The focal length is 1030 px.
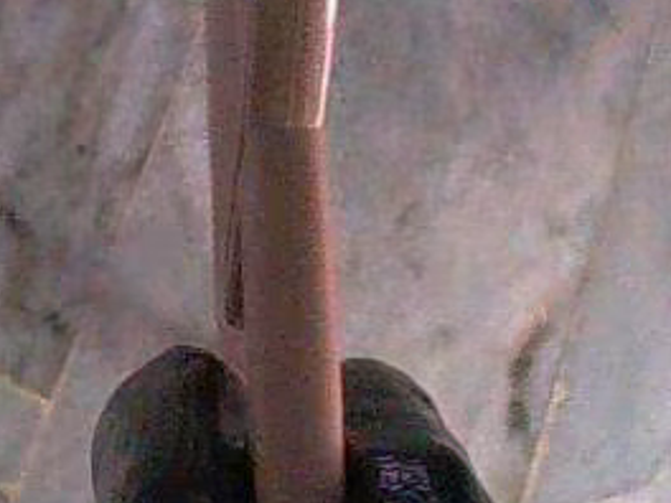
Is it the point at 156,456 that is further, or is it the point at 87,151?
the point at 87,151

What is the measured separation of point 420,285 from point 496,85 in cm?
16.3

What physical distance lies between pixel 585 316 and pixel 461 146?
5.83 inches

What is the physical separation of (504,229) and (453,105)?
0.096 metres

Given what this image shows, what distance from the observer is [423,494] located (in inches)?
2.62

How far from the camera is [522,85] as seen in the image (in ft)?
2.569

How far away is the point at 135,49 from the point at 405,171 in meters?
0.205

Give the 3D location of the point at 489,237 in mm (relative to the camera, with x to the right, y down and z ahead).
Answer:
(105, -8, 746)

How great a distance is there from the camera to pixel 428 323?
28.24 inches

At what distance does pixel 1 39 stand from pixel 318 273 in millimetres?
670

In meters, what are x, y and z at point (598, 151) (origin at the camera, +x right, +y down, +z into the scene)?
(0.186, -0.071, 0.786)

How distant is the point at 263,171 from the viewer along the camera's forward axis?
0.073 meters

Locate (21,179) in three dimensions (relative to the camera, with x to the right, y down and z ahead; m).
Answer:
(-0.208, -0.048, 0.666)

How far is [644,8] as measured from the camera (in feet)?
2.716

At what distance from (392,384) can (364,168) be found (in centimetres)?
65.7

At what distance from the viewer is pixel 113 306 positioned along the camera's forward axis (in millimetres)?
660

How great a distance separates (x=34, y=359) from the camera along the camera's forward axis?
63.8 centimetres

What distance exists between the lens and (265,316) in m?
0.071

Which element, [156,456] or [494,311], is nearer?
[156,456]

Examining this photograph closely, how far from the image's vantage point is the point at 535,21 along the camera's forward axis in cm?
79.9
